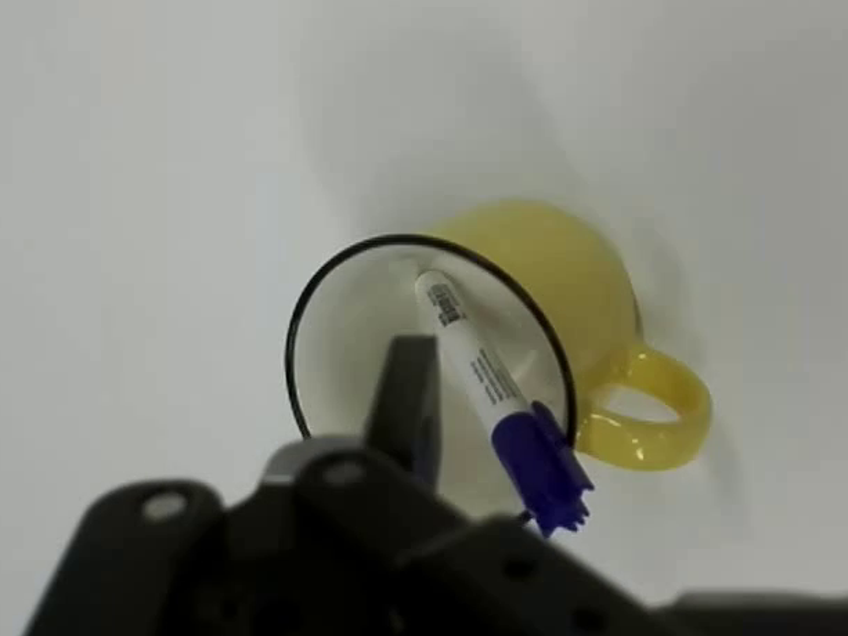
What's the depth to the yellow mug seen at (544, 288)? The yellow mug seen at (544, 288) sits about 300 millimetres away.
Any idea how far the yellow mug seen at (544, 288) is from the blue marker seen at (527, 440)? 45 millimetres or so.
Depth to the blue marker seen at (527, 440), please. Looks like 288 millimetres.
